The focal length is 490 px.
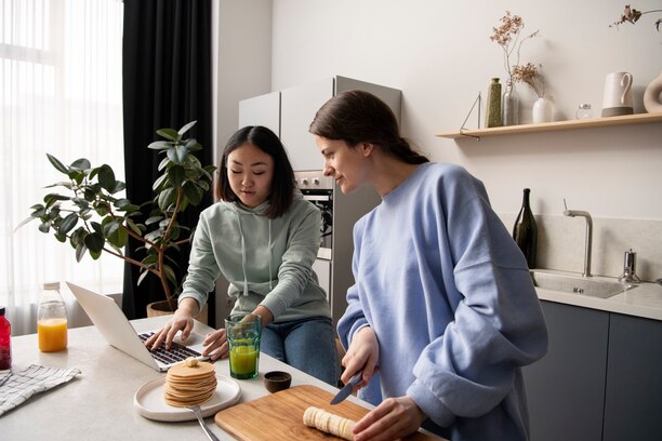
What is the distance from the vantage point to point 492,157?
2.78 m

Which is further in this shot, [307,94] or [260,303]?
[307,94]

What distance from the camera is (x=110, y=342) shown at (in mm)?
1392

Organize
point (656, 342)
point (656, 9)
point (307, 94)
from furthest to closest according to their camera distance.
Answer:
1. point (307, 94)
2. point (656, 9)
3. point (656, 342)

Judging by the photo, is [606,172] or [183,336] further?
[606,172]

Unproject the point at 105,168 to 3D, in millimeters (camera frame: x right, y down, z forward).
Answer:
(-1275, -297, 2793)

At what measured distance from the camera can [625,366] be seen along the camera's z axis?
1.82 metres

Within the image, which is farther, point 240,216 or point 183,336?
point 240,216

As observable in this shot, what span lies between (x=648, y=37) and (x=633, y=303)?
1225 mm

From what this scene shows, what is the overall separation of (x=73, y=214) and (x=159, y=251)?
1.73 ft

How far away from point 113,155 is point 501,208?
2.67m

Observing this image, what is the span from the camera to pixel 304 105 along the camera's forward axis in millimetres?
3163

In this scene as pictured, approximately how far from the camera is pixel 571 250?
8.10 feet

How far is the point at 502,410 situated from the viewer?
99 cm

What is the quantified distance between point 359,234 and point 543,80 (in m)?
1.79

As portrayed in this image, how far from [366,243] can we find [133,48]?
3.08m

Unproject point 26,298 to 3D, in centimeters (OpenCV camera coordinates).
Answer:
(-197, 51, 319)

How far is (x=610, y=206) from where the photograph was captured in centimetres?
235

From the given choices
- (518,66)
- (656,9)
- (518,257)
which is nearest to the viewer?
(518,257)

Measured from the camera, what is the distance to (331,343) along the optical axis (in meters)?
1.78

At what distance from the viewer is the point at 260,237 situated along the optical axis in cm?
189

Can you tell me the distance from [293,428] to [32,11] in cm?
337

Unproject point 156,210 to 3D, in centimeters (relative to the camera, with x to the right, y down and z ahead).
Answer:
(-117, -7, 331)
